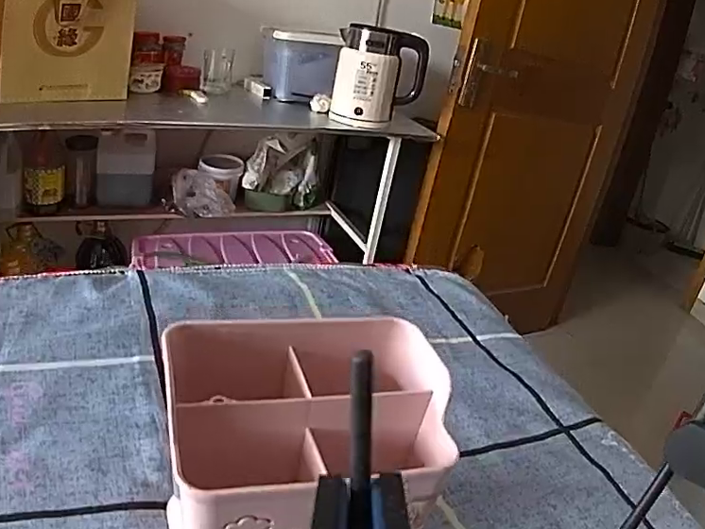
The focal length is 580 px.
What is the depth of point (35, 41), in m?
1.00
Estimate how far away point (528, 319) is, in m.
2.08
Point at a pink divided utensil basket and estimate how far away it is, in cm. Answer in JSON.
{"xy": [266, 415], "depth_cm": 29.6}
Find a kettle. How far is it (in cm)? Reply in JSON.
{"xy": [366, 77], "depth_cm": 121.5}
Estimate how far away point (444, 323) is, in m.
0.64
